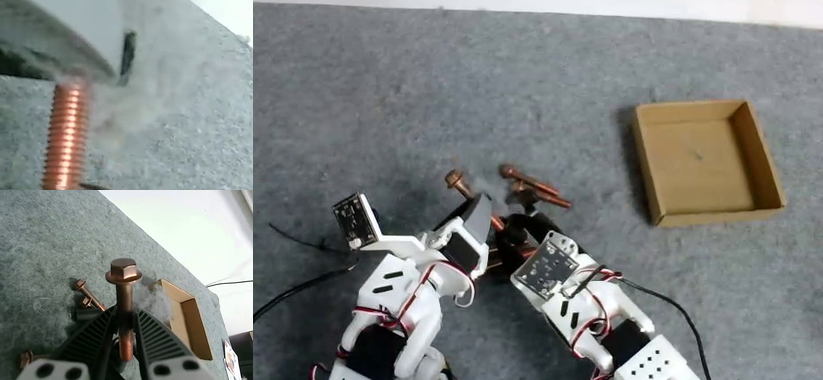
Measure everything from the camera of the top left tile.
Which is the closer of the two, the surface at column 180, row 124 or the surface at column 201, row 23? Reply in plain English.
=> In the depth comparison of the surface at column 180, row 124 and the surface at column 201, row 23, the closer one is the surface at column 180, row 124.
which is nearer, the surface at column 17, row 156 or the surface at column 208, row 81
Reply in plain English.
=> Between the surface at column 17, row 156 and the surface at column 208, row 81, the lens is nearest to the surface at column 17, row 156.
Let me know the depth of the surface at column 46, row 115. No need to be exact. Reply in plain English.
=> The z-distance from the camera to the surface at column 46, row 115 is 273 mm.
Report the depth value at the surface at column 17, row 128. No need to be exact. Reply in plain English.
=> Relative to the camera, the surface at column 17, row 128 sits at a depth of 254 mm.
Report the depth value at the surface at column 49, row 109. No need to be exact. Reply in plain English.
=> The distance from the camera to the surface at column 49, row 109 is 277 mm.
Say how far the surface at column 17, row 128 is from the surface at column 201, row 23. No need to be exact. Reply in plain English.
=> Measured in 3D, the distance from the surface at column 17, row 128 to the surface at column 201, row 23 is 269 mm.
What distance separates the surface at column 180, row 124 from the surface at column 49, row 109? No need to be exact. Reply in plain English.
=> A string stretched from the surface at column 180, row 124 to the surface at column 49, row 109 would measure 99 mm.
